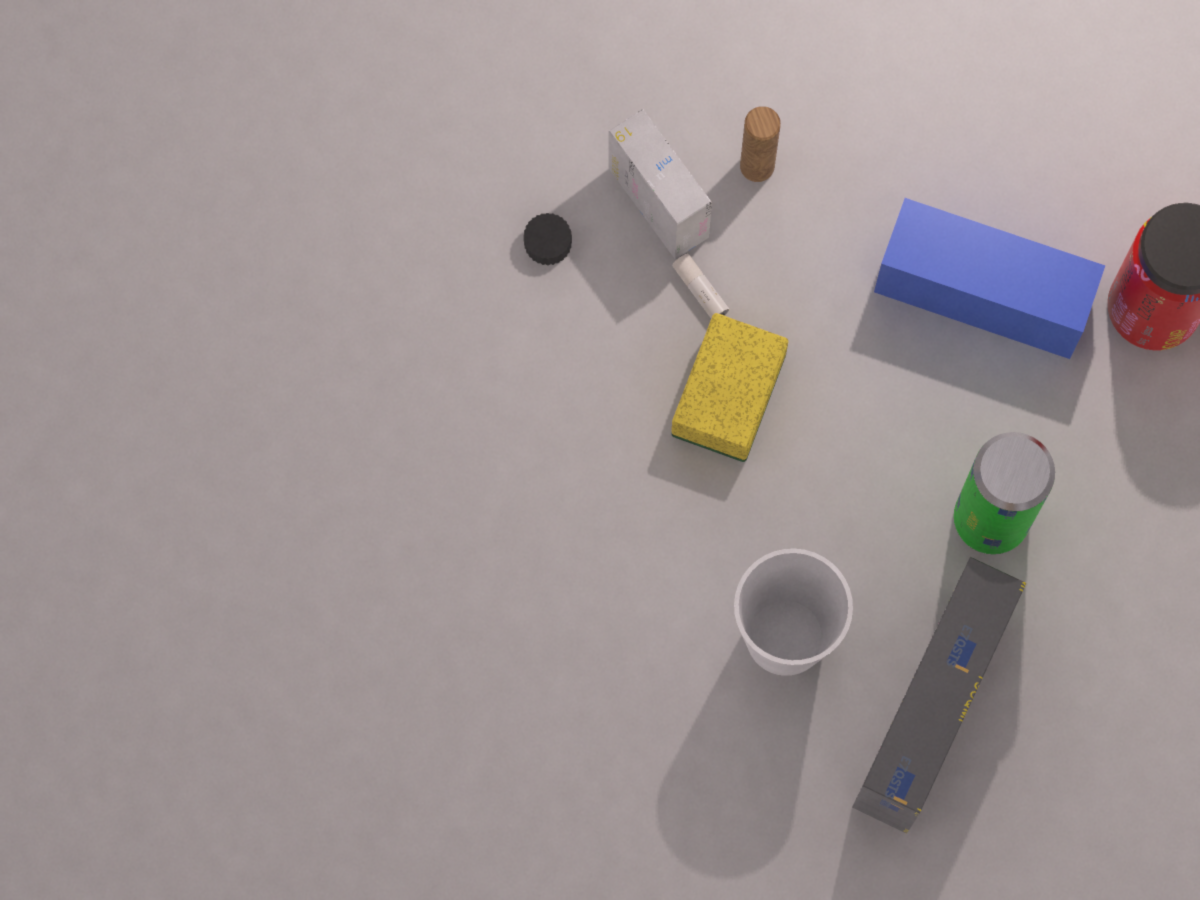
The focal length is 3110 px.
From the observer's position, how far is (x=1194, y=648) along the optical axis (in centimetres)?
212.0

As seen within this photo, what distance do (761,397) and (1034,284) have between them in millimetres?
201

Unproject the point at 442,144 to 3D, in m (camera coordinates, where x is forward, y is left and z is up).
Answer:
(2.218, 0.112, 0.218)

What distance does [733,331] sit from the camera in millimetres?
2144

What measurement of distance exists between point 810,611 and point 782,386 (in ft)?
0.53

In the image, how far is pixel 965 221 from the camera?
2132mm

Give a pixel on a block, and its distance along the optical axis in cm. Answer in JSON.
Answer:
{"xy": [988, 278], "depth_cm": 212.2}

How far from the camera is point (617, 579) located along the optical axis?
2135 millimetres

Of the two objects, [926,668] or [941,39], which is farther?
[941,39]

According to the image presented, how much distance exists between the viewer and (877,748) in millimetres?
2104

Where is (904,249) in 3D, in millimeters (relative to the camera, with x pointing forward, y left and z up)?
(2127, -208, 137)

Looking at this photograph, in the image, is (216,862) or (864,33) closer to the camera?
(216,862)

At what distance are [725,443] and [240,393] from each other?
342 millimetres

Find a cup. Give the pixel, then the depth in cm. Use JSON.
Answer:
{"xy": [792, 610], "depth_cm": 212.5}

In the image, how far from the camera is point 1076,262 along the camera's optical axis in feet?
6.97

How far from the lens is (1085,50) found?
2.23 meters

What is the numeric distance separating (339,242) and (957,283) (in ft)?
1.43

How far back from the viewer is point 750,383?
213.4cm

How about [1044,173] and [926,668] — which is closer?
[926,668]
